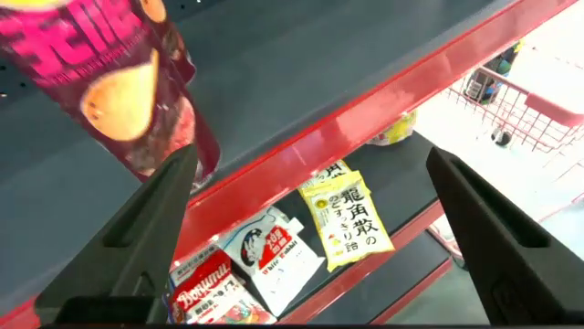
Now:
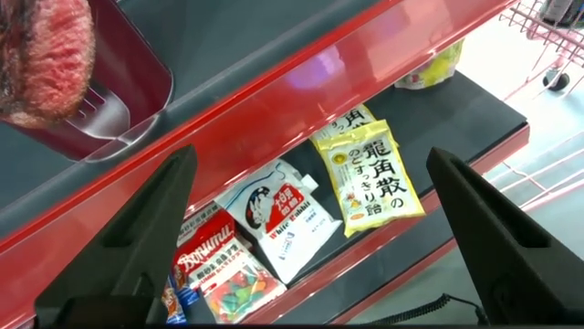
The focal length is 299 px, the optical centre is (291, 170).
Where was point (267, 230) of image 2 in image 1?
[260, 267]
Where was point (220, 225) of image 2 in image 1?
[217, 264]
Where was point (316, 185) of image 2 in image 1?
[301, 227]
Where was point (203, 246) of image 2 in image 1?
[201, 283]
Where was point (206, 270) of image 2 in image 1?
[204, 305]
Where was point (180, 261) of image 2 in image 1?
[179, 298]
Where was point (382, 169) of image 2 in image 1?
[357, 212]
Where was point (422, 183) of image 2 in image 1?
[391, 223]
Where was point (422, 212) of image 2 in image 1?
[392, 248]
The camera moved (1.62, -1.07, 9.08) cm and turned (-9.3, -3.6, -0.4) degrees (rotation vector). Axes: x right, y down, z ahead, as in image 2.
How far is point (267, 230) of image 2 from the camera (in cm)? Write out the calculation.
Same point in image 1: (260, 267)
Lens distortion: small
Without the rotation = (260, 267) rotated by (9.3, 3.6, 0.4) degrees = (279, 215)
Shift in y = 215 - 230 = -15 px
Pixels from centre = 215 - 170 = 45 px
Depth = (focal length · move down - pixels from centre · move ahead) / shift = (299 · (-1.07) - 45 · 9.08) / (-15) = (-319.93 - 408.6) / (-15) = -728.53 / (-15) = 48.6 cm
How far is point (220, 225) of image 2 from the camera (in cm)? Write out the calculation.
Same point in image 1: (217, 264)
Lens distortion: small
Without the rotation = (217, 264) rotated by (9.3, 3.6, 0.4) degrees = (239, 212)
Shift in x = 239 - 220 = 19 px
Pixels from centre = 239 - 291 = -52 px
Depth = (focal length · move right - pixels from centre · move ahead) / shift = (299 · 1.62 - (-52) · 9.08) / 19 = (484.38 - (-472.16)) / 19 = 956.54 / 19 = 50.3 cm
